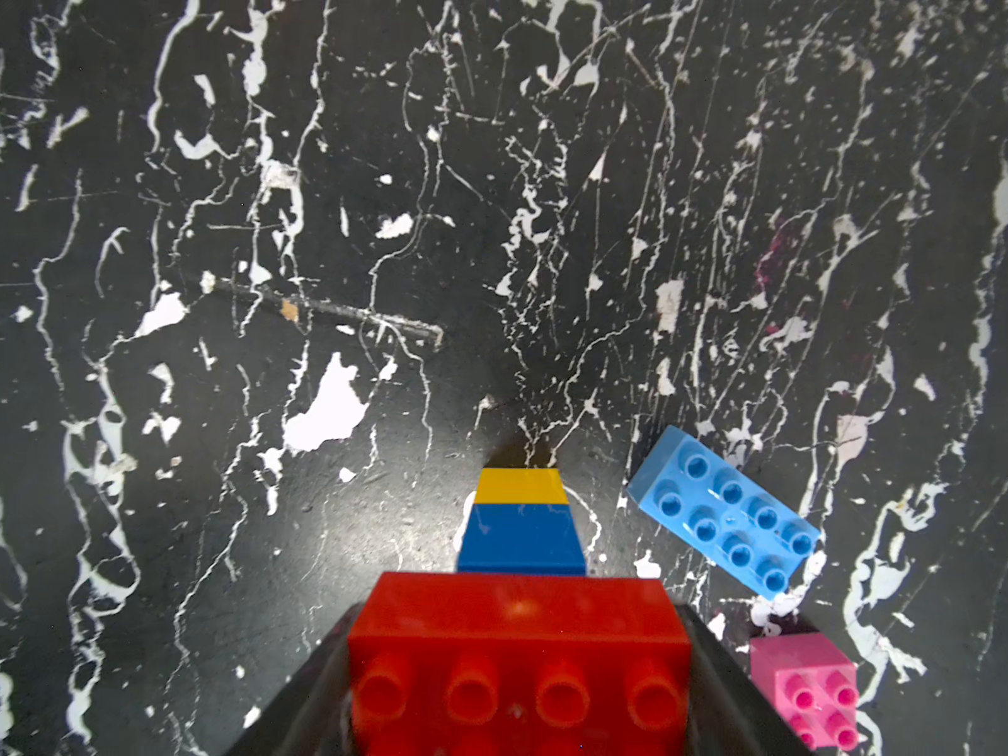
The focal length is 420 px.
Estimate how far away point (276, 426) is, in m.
0.173
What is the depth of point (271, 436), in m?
0.173
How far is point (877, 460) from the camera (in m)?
0.177
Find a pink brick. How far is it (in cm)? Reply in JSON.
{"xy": [805, 688], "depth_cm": 16.2}
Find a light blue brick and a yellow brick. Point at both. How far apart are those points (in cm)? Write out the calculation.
Light blue brick: pixel (723, 511), depth ≈ 15.9 cm
Yellow brick: pixel (521, 483), depth ≈ 15.8 cm
Difference in the image plane ≈ 7.7 cm
Depth difference = 15.9 - 15.8 = 0.1 cm
Distance = √(difference in the image plane² + depth difference²) = √(7.7² + 0.1²) = 7.7 cm
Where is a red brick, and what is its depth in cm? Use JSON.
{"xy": [512, 609], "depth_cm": 8.5}
